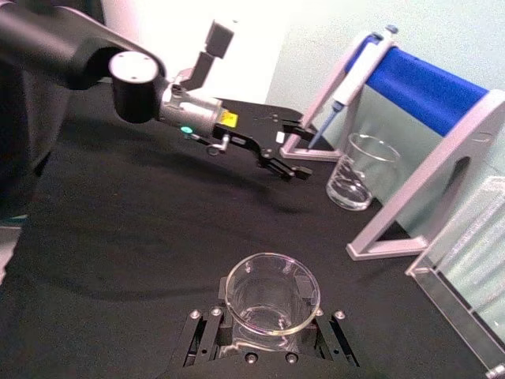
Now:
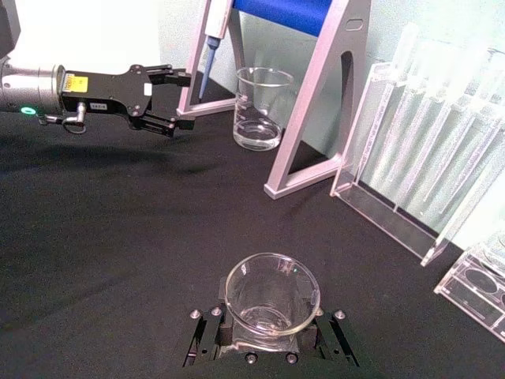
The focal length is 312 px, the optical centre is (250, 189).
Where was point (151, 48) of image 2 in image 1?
[264, 81]
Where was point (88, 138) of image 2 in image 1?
[206, 154]
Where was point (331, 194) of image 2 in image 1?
[407, 273]
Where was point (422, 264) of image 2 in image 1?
[488, 375]
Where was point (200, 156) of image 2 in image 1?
[294, 198]
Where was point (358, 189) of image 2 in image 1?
[435, 277]
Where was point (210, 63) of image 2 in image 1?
[328, 122]
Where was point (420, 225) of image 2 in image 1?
[493, 335]
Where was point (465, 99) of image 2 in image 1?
out of view
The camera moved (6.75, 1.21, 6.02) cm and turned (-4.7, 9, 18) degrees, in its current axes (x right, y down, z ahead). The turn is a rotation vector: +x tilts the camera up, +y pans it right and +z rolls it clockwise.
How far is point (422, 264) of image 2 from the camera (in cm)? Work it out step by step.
Same point in image 1: (488, 375)
Lens distortion: small
Without the rotation = (488, 375) rotated by (4.7, -9, -18) degrees = (447, 262)
Shift in x = 447 - 422 = 25 px
Pixels from centre = 447 - 250 = 197 px
Depth = (focal length × move right - pixels from centre × move ahead) / shift = (312 × 6.75 - 197 × 6.02) / 25 = (2106 - 1185.94) / 25 = 920.06 / 25 = 36.8 cm
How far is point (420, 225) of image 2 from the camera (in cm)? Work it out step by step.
Same point in image 1: (493, 335)
Lens distortion: small
Without the rotation = (493, 335) rotated by (4.7, -9, -18) degrees = (443, 228)
Shift in x = 443 - 420 = 23 px
Pixels from centre = 443 - 250 = 193 px
Depth = (focal length × move right - pixels from centre × move ahead) / shift = (312 × 6.75 - 193 × 6.02) / 23 = (2106 - 1161.86) / 23 = 944.14 / 23 = 41.0 cm
